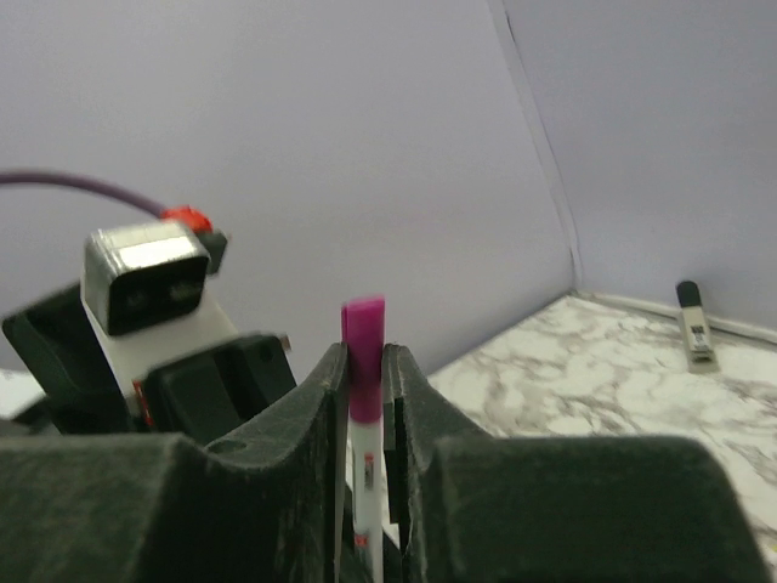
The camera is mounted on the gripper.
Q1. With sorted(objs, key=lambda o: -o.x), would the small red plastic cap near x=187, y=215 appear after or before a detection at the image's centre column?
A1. after

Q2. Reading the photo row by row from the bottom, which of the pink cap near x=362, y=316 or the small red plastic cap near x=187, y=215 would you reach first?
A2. the pink cap

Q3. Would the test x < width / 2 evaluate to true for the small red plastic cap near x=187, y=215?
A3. yes

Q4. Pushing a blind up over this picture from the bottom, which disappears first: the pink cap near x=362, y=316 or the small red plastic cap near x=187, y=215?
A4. the pink cap

